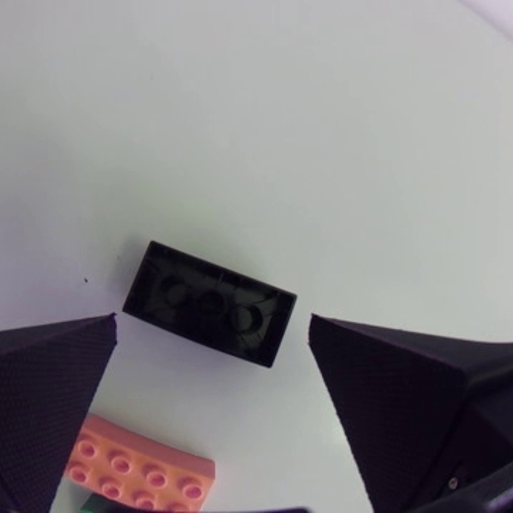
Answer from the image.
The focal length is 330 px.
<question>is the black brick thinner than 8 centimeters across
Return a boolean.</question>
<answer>true</answer>
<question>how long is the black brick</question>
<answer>6.4 centimeters</answer>
